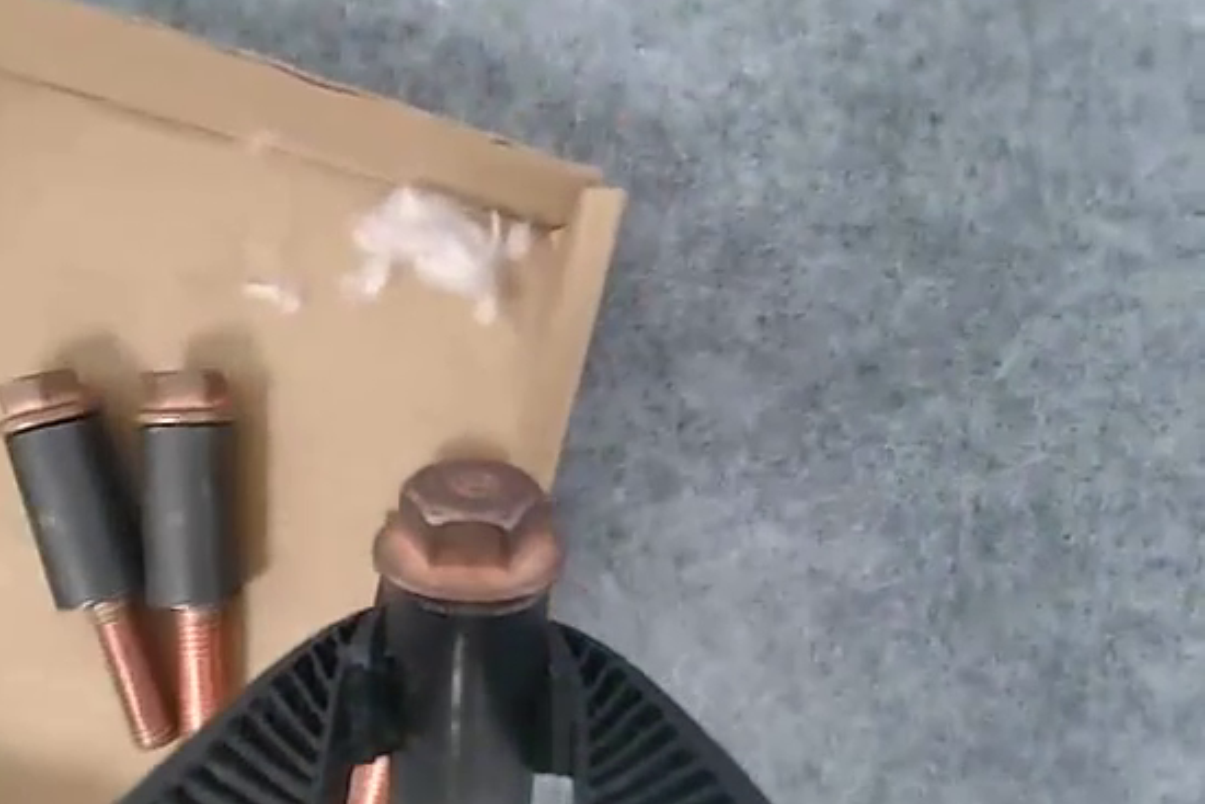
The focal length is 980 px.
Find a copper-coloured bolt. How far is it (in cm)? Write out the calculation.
Pixel: (69, 478)
Edge pixels: (33, 375), (149, 747)
Span in pixels = √((149 − 33)² + (747 − 375)²) = 390 px
Physical span ≈ 7.3 cm
Depth = focal length × physical span / span in pixels = 980 × 7.3 / 390 = 18.3 cm
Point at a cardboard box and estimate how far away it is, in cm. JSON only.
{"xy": [49, 178], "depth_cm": 19.8}
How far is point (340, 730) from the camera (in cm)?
10.7
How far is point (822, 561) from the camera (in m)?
0.195
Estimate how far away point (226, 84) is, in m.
0.166
